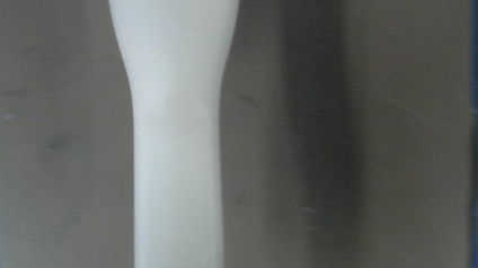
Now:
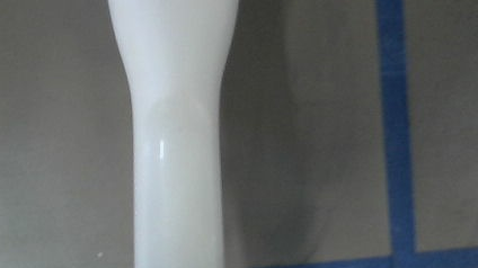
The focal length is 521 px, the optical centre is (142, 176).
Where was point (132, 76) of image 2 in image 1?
moved
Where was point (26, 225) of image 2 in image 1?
out of view
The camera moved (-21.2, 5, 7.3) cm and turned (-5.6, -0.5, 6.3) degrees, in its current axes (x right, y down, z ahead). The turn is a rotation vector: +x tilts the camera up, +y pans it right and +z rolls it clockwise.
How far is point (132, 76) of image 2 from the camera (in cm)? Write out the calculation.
In image 1: it moved, so can't triangulate
Depth by eye ≈ 14.0 cm
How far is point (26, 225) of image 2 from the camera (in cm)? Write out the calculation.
In image 1: out of view, so can't triangulate
Depth by eye ≈ 20.8 cm
